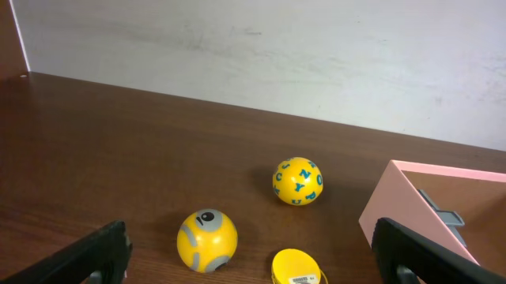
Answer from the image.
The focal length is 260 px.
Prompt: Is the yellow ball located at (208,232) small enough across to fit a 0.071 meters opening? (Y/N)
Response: Y

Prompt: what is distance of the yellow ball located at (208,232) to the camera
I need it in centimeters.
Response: 22.7 centimeters

